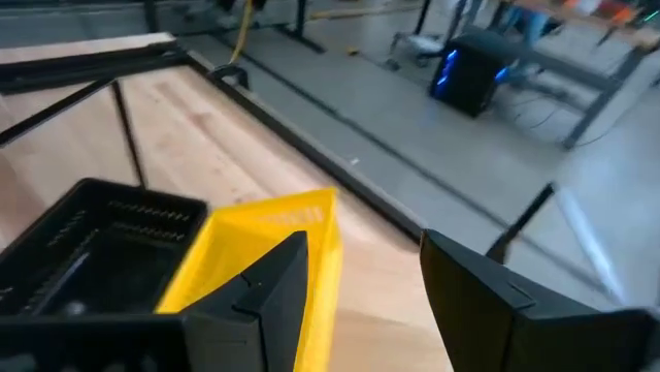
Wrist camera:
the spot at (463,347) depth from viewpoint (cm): 8
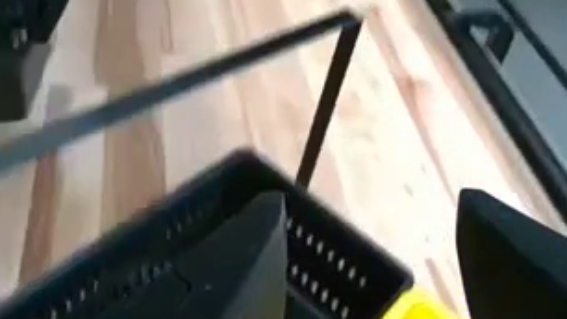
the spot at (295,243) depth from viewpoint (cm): 32
